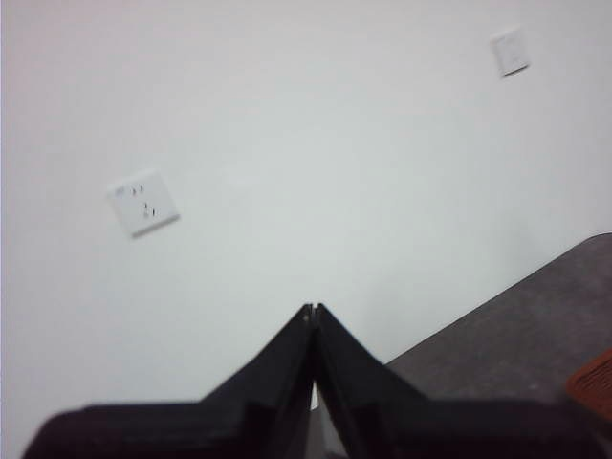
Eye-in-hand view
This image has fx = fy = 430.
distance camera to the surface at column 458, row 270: 0.980 meters.
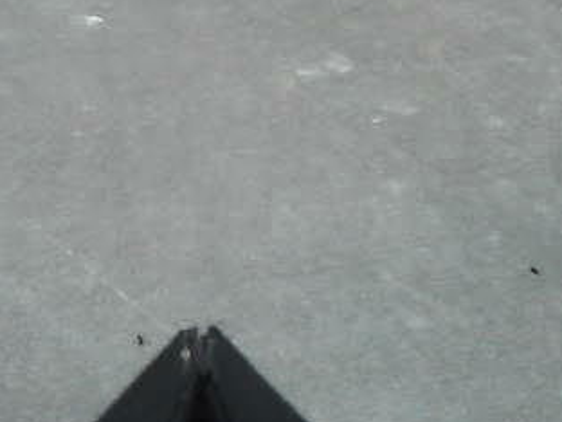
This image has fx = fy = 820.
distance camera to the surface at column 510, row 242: 0.321 meters.
